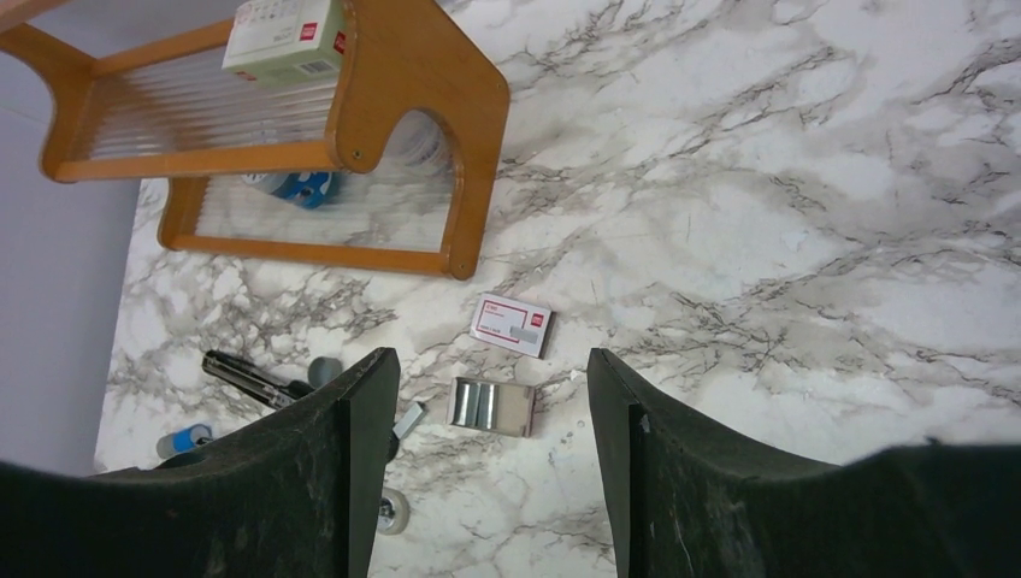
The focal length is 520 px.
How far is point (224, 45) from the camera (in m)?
0.461
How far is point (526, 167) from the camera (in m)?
0.460
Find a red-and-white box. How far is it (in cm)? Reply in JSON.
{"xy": [508, 322], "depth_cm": 42.5}
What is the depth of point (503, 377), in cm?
42.9
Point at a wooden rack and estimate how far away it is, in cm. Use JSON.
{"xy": [129, 131], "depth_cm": 53.1}
